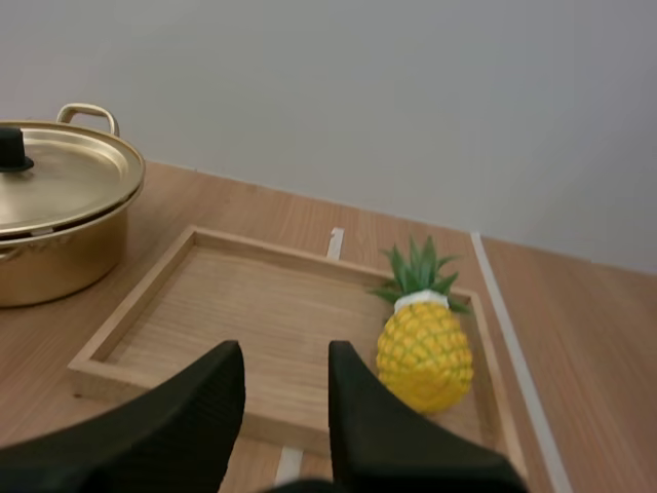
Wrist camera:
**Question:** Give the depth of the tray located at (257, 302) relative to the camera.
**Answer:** ~312 mm

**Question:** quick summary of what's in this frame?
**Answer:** A yellow pineapple sits in a shallow wooden tray on a wood-look table, with a gold lidded pot to the left and dark gripper fingers in front.

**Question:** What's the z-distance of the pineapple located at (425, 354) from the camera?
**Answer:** ~227 mm

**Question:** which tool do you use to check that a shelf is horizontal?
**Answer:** a spirit level

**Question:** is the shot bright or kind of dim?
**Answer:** It's somewhat dim, but the main objects are still easy to make out.

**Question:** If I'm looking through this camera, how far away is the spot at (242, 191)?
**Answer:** ~466 mm

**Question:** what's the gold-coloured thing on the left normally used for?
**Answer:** cooking food

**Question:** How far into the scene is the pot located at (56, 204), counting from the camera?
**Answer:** ~254 mm

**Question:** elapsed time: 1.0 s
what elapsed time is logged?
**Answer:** The logged elapsed time is 1.0 s.

